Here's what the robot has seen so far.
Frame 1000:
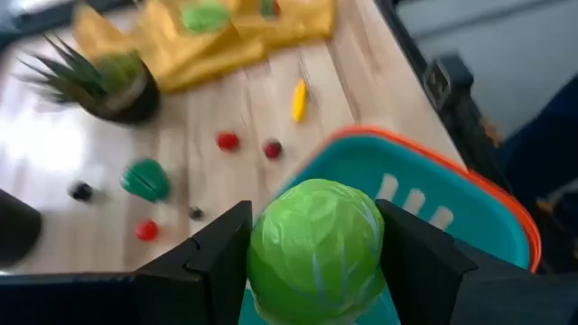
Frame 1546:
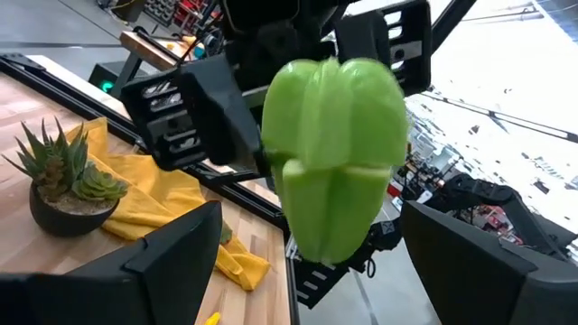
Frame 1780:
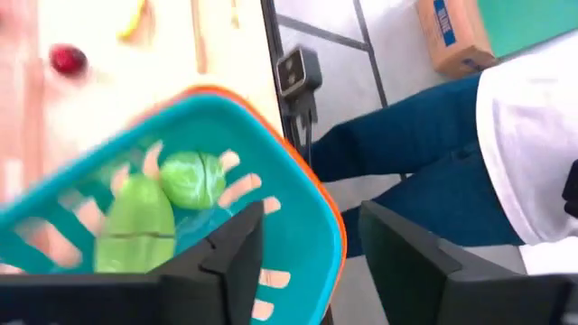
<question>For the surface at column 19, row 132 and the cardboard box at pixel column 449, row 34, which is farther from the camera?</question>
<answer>From the camera's viewpoint, the farther of the surface at column 19, row 132 and the cardboard box at pixel column 449, row 34 is the cardboard box at pixel column 449, row 34.</answer>
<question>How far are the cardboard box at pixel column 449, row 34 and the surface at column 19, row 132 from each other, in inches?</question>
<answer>The vector from the cardboard box at pixel column 449, row 34 to the surface at column 19, row 132 has a length of 123.7 inches.</answer>
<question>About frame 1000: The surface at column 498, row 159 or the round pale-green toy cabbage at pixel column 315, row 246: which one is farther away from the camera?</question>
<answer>Of the surface at column 498, row 159 and the round pale-green toy cabbage at pixel column 315, row 246, the camera is farther from the surface at column 498, row 159.</answer>
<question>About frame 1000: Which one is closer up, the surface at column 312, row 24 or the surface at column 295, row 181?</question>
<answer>In the comparison between the surface at column 312, row 24 and the surface at column 295, row 181, the closer to the camera is the surface at column 295, row 181.</answer>
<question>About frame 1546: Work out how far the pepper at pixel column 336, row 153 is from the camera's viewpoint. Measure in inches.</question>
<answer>The estimated depth of the pepper at pixel column 336, row 153 from the camera is 3.4 inches.</answer>
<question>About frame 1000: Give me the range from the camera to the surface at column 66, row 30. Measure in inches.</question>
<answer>Seen from the camera, the surface at column 66, row 30 lies at a depth of 23.9 inches.</answer>
